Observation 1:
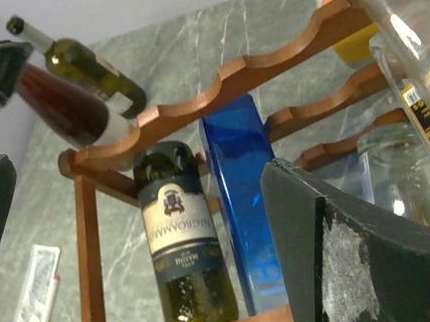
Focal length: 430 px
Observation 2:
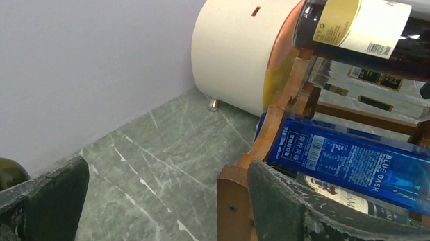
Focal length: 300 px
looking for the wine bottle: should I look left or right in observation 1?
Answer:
left
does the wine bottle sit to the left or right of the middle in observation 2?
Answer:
right
